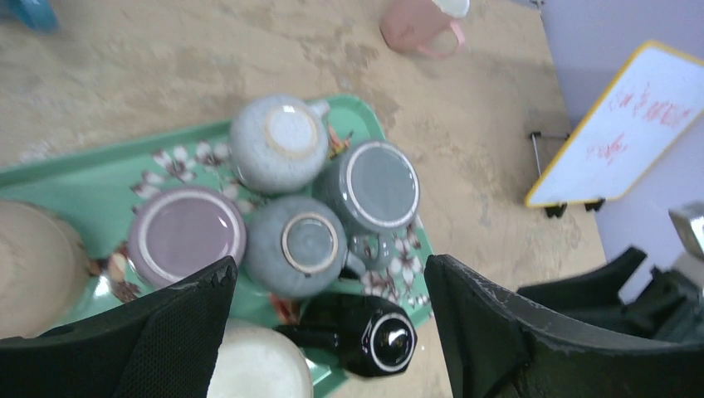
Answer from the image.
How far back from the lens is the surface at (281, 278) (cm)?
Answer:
Maybe 30.2 cm.
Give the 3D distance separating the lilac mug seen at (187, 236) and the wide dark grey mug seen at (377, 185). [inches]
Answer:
Close to 7.3 in.
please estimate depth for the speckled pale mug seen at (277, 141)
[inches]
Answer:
12.5 in.
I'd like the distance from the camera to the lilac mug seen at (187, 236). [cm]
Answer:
26.5 cm, roughly.
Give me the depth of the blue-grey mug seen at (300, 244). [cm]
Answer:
Looks like 30.9 cm.
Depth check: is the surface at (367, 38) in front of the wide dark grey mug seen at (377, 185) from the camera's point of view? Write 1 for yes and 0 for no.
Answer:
0
